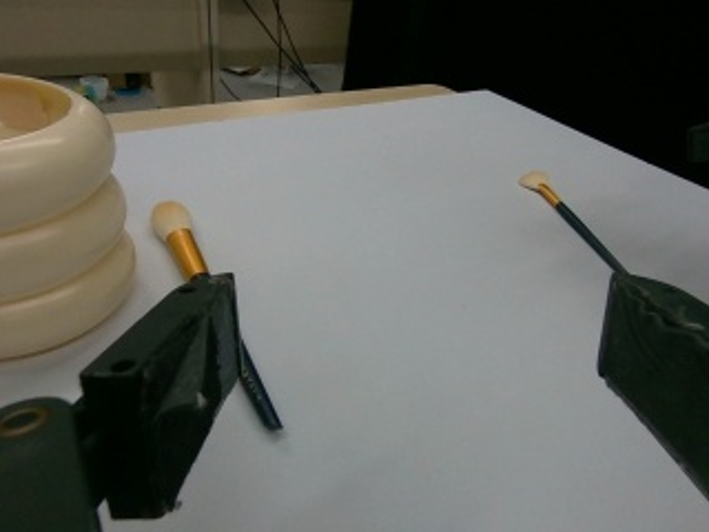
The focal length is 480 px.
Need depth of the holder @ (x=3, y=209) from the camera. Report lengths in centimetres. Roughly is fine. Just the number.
18
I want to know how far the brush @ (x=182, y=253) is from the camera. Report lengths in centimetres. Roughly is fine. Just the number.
28
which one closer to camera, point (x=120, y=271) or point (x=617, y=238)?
point (x=120, y=271)
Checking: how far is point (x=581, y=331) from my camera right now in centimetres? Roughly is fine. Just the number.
29
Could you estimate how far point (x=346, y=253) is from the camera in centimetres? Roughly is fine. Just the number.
32
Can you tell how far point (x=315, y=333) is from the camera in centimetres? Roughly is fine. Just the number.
26
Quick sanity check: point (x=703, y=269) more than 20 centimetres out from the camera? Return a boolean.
true
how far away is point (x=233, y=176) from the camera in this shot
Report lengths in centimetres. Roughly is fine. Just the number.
39
